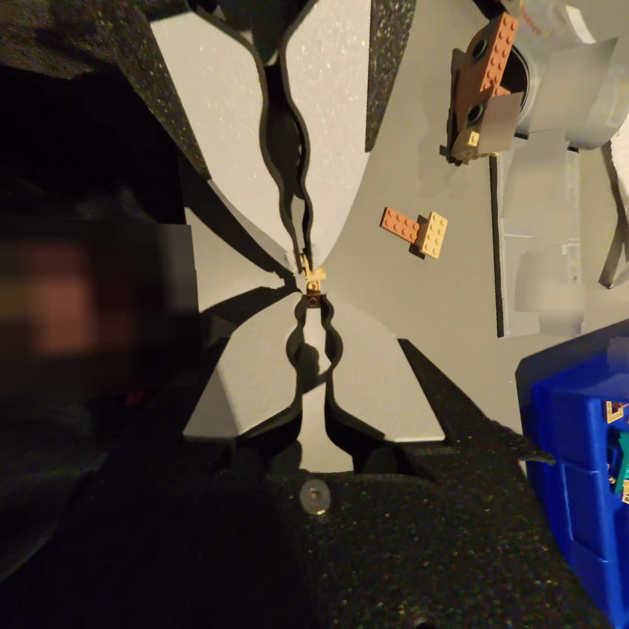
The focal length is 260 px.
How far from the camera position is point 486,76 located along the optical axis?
7.83 inches

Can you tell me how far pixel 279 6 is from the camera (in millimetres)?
172

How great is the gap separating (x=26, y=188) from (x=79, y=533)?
19.2 cm

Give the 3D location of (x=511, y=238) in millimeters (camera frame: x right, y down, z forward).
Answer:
(182, -71, 244)

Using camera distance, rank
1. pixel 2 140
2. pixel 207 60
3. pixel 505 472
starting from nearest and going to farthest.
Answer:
pixel 505 472, pixel 207 60, pixel 2 140

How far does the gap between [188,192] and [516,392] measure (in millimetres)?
320

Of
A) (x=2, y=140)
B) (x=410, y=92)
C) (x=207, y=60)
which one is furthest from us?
(x=410, y=92)

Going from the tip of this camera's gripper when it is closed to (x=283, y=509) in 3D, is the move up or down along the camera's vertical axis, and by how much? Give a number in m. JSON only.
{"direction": "down", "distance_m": 0.045}

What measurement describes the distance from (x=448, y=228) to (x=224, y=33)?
0.202 metres

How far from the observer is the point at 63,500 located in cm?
13.3

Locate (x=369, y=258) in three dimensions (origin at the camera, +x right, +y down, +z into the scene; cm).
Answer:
(4.1, -4.1, 19.6)

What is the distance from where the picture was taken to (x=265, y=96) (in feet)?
0.287

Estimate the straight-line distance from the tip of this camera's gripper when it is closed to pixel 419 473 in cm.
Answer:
10.0

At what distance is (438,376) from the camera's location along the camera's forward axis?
0.267 feet

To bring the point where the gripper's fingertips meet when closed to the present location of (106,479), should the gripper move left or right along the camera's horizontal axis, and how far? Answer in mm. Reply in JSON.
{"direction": "left", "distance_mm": 43}

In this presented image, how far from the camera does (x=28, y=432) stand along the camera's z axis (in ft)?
0.409

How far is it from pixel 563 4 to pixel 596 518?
0.493 meters

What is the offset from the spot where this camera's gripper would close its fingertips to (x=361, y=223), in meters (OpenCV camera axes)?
(0.034, -0.057, 0.049)

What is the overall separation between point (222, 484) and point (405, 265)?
193 millimetres

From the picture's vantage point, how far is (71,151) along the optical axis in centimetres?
17.2

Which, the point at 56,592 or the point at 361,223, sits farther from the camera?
the point at 361,223

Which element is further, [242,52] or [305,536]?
[242,52]

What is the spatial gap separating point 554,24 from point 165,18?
0.394m

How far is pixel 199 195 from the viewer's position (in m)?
0.155

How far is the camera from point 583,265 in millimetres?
291

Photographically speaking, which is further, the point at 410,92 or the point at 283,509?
the point at 410,92

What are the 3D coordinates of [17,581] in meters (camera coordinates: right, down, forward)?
(-0.147, 0.133, 0.131)
